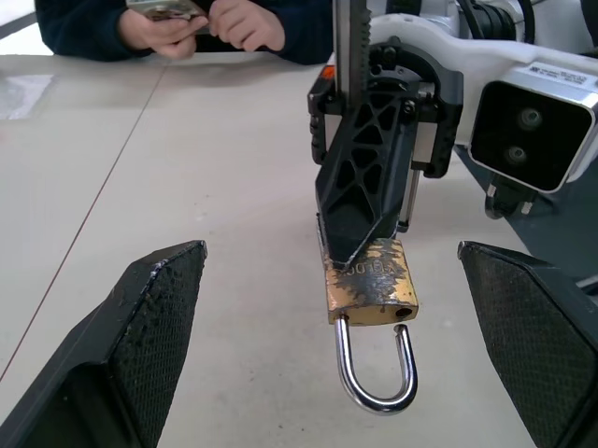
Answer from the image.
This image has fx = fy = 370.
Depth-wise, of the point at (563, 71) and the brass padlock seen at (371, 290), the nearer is the brass padlock seen at (371, 290).
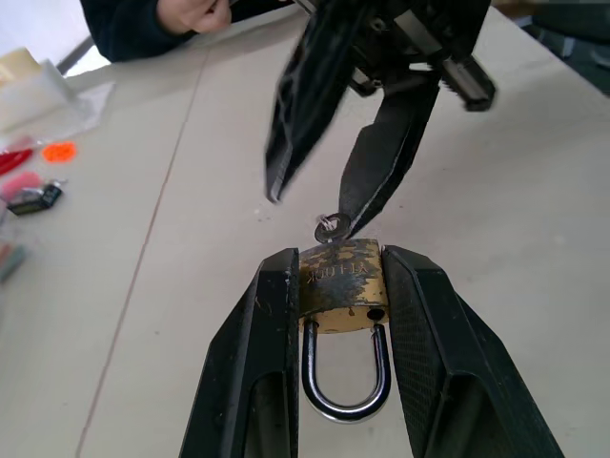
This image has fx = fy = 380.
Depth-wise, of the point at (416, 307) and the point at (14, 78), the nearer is the point at (416, 307).
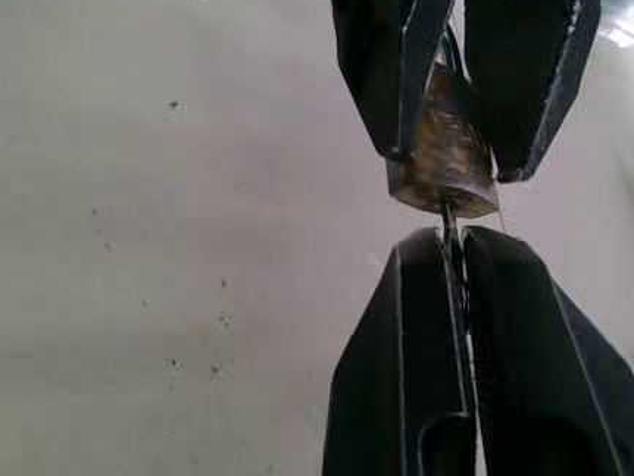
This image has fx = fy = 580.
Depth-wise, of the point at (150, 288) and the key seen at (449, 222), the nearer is the key seen at (449, 222).
